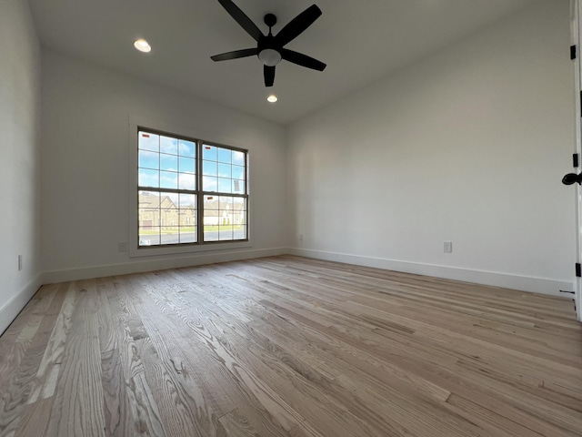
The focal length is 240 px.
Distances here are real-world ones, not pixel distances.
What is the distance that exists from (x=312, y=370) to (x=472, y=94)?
3179 millimetres

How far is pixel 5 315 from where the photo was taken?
1541 mm

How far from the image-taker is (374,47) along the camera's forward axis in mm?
2768

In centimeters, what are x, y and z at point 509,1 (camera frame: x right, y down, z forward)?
(205, -203, 220)

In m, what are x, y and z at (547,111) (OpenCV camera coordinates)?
(2.38, -0.99, 2.18)

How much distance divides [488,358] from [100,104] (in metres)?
4.50

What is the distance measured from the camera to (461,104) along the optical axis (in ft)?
8.74

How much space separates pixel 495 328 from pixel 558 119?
2.04 meters

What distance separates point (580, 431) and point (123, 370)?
1.73 metres

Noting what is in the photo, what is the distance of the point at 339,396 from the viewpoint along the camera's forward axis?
92cm

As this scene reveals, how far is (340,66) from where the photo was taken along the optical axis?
10.2 feet

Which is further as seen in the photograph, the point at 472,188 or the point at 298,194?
the point at 298,194

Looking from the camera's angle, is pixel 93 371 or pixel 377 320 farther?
pixel 377 320

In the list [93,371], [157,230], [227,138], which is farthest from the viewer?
[227,138]

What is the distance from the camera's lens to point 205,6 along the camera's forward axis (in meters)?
2.23

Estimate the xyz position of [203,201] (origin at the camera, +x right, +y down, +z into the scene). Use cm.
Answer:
(-148, -28, 398)

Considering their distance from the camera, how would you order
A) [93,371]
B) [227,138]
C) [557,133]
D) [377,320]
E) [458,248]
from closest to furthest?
[93,371]
[377,320]
[557,133]
[458,248]
[227,138]

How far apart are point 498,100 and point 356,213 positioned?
203cm

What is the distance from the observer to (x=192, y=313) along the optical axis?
1.76m

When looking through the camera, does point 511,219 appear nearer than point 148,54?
Yes

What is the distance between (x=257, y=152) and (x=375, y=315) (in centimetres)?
371

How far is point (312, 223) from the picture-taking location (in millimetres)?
4434

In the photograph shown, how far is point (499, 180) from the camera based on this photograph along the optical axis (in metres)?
2.42
